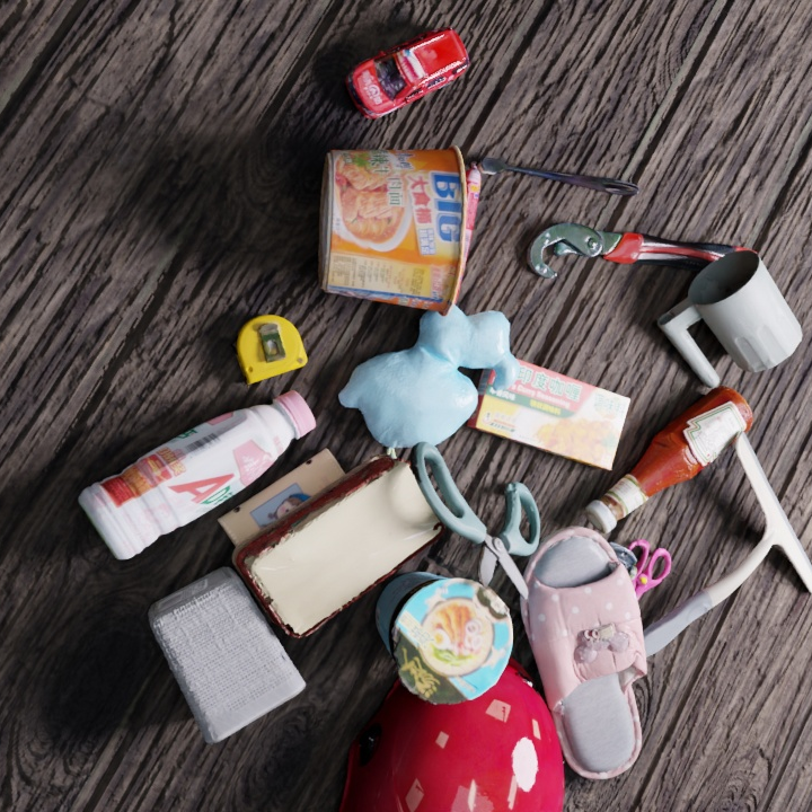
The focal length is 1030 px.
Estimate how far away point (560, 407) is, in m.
1.018
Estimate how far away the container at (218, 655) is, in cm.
88.0
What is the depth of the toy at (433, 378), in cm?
96.4
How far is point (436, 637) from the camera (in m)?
0.884
